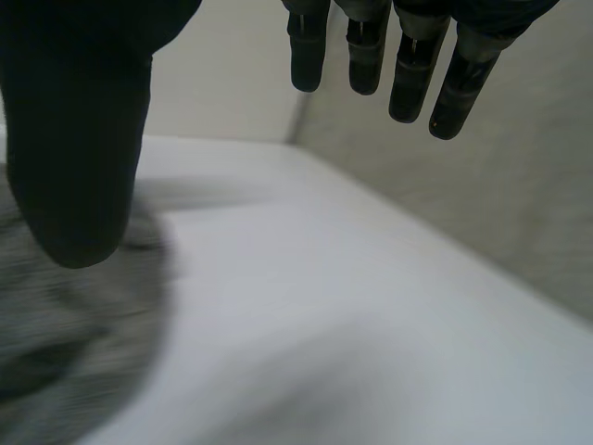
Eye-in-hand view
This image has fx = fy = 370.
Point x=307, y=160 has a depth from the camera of 90.3 centimeters.
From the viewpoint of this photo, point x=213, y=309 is 34.3 centimeters away.
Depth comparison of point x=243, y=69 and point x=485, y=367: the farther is point x=243, y=69.
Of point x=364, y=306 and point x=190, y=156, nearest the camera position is point x=364, y=306.
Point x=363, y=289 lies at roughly 46.1 centimeters from the camera.
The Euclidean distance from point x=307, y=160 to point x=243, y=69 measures 25.6 centimeters.
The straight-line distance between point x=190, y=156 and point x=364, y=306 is 42.5 centimeters.
